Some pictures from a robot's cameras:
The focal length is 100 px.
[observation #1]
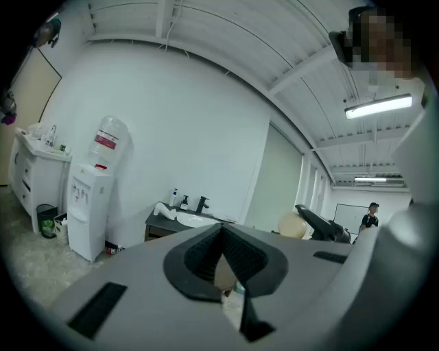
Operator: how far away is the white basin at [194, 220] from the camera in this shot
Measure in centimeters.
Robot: approx. 89.8 cm
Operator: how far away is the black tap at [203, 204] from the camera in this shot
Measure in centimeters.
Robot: approx. 100.6 cm
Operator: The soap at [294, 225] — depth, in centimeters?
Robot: approx. 16.0 cm
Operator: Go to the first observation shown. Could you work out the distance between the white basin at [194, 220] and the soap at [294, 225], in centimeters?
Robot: approx. 89.6 cm
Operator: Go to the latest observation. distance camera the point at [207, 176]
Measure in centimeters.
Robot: approx. 111.6 cm
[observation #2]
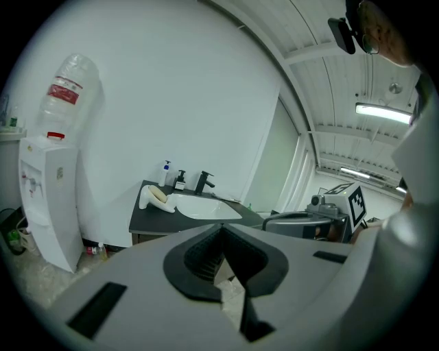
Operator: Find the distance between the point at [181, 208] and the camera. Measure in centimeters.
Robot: approx. 47.1 cm
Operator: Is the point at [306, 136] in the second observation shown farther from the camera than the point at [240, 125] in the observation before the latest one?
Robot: yes
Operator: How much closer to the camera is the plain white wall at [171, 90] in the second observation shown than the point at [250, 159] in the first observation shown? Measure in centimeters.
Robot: 80.9 cm
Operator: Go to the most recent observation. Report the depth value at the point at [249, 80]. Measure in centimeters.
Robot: approx. 86.9 cm
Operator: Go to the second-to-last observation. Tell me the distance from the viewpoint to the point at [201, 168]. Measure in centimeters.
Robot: approx. 109.3 cm
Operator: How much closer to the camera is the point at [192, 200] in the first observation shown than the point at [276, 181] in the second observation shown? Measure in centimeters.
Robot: 93.1 cm
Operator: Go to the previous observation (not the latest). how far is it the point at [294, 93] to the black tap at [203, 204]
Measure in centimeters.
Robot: approx. 232.4 cm
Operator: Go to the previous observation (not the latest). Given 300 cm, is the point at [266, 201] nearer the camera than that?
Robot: yes
